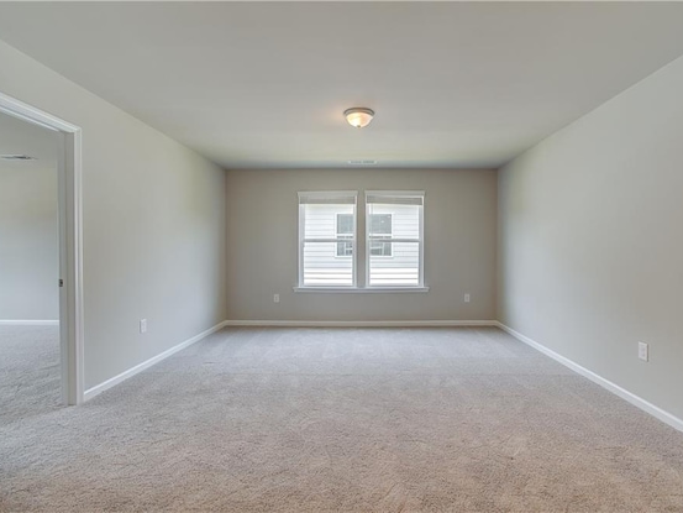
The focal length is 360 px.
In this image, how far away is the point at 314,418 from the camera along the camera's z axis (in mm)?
2417

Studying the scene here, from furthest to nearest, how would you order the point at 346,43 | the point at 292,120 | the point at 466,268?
the point at 466,268
the point at 292,120
the point at 346,43

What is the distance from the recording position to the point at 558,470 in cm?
178

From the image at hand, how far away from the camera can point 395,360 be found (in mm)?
3668

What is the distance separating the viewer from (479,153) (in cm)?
437

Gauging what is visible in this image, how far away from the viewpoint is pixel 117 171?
3160 mm

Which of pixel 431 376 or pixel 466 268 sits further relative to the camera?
pixel 466 268

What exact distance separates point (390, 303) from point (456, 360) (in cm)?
179

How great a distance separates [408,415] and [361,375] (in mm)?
864

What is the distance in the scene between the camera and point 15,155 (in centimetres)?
490

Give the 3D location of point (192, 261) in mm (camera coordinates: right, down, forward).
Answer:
(-1783, 60, 4464)

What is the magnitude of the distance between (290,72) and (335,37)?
50 cm

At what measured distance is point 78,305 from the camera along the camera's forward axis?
9.02 feet

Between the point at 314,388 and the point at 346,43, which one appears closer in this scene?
the point at 346,43

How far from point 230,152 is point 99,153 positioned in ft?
5.56

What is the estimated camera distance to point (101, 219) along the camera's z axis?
9.79 ft

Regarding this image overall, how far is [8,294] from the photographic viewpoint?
5.83 metres

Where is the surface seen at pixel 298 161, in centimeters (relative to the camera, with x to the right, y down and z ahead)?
(-56, -126, 486)

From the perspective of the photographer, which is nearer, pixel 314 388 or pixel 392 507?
pixel 392 507

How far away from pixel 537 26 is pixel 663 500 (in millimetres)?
2340

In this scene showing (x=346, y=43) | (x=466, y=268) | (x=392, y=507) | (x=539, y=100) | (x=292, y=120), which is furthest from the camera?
(x=466, y=268)

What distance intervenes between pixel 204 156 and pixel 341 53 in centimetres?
309

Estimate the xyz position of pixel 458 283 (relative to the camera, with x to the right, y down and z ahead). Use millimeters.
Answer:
(1738, 401, 5260)
